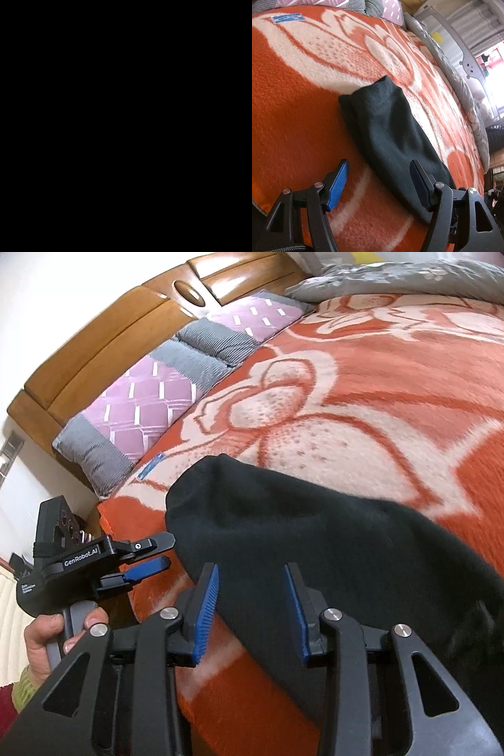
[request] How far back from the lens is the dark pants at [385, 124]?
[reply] 164 millimetres
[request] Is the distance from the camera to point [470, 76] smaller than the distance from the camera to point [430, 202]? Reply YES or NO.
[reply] NO
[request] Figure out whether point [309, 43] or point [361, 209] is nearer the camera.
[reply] point [361, 209]
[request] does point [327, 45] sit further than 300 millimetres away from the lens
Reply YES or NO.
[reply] NO
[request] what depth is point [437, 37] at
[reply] 1113 millimetres
